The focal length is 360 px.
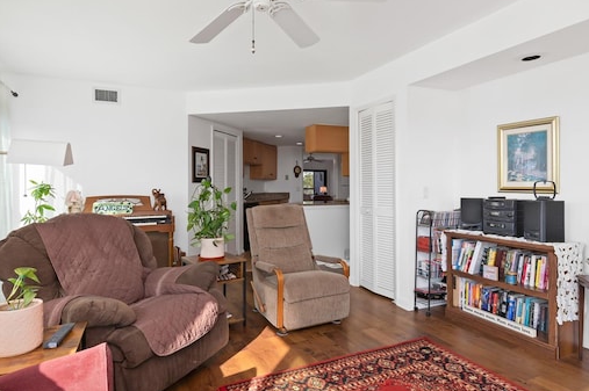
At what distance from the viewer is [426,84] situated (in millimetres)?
3476

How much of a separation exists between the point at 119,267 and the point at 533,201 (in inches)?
118

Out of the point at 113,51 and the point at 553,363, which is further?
the point at 113,51

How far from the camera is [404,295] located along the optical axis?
3.66 meters

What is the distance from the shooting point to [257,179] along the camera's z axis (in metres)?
8.10

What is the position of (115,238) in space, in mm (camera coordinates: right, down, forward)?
(-1259, 300, 2567)

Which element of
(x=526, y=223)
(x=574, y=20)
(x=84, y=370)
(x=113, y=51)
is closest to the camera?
(x=84, y=370)

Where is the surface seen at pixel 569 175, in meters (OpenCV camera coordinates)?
(2.12, -0.15, 2.81)

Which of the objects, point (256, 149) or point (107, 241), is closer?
point (107, 241)

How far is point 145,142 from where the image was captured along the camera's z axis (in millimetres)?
4604

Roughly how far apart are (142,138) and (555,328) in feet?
15.0

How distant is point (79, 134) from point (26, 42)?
131cm

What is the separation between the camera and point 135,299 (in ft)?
8.03

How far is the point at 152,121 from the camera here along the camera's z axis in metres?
4.65

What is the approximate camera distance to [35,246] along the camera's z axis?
2.18 meters

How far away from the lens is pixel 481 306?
3.15 metres

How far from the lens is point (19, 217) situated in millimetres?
3952

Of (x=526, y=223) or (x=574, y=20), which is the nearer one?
(x=574, y=20)

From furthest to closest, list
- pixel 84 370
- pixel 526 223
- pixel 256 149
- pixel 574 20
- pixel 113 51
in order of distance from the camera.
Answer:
1. pixel 256 149
2. pixel 113 51
3. pixel 526 223
4. pixel 574 20
5. pixel 84 370

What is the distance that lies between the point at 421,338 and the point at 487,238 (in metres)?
0.98

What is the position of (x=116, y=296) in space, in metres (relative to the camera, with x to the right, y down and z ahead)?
(-1.14, 0.64, 2.34)

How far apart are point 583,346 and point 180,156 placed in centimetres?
453

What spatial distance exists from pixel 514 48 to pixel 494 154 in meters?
1.13
